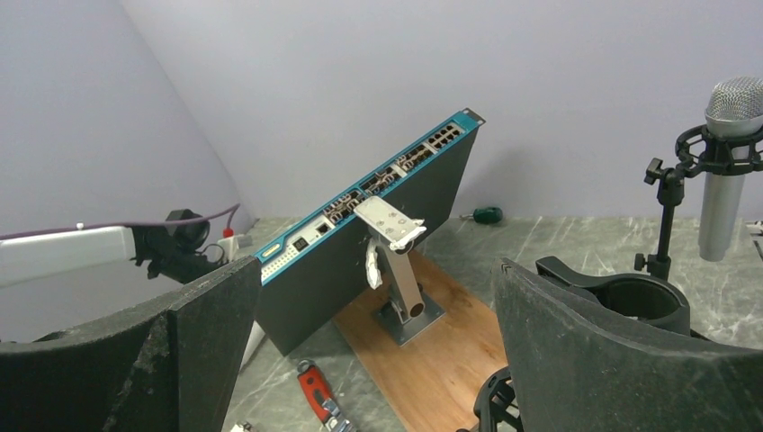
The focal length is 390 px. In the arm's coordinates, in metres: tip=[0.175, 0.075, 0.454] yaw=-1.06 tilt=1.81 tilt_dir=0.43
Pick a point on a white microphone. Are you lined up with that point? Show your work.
White microphone: at (735, 107)
Going straight down, the gripper lands: below the picture
Offset right in the picture ≈ 0.320 m
Offset up in the picture ≈ 0.255 m
Picture right, in the arm's axes = (cos(yaw), sin(yaw)) = (cos(-1.06), sin(-1.06)) = (0.489, -0.872)
Picture up, in the arm's axes = (-sin(yaw), cos(yaw)) = (0.872, 0.489)
Move = offset right × picture right + offset up × picture up = 0.320 × (0.489, -0.872) + 0.255 × (0.872, 0.489) = (0.379, -0.154) m
Target = tip + move = (0.175, 0.075) + (0.379, -0.154) = (0.554, -0.079) m
Distance to move = √(0.379² + (-0.154)²) = 0.409 m
Lined up (within 0.02 m)? 0.409 ≥ 0.02, so no
